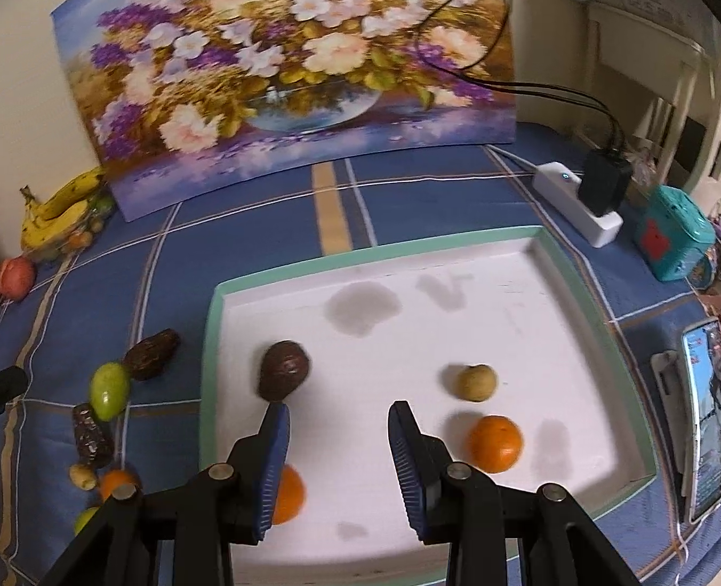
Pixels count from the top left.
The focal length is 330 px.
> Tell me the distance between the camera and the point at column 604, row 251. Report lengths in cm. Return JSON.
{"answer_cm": 28.3}
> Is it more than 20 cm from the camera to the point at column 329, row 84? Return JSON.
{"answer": true}
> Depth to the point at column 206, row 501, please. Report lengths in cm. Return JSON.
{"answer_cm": 5.6}
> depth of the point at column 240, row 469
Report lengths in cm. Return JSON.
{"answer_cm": 7.0}
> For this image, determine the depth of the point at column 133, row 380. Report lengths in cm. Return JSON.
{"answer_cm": 23.5}
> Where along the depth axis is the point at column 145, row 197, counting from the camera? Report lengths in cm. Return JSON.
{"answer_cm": 38.2}
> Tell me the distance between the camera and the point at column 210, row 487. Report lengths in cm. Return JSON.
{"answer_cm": 6.1}
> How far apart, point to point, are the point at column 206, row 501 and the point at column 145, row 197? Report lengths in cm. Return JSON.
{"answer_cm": 46.4}
